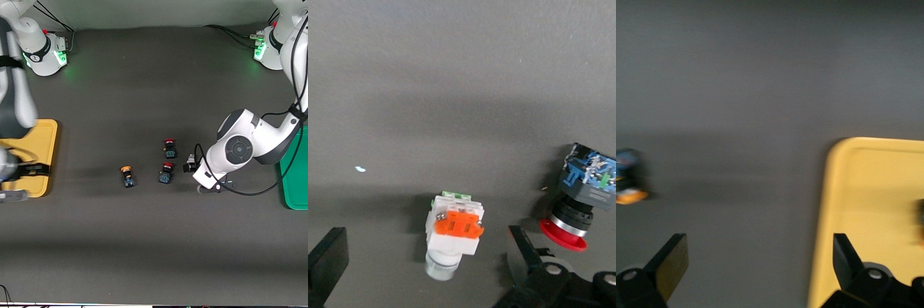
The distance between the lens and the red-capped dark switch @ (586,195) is 0.197 m.
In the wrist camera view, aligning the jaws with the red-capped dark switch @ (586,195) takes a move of 0.111 m to the right and 0.020 m up.
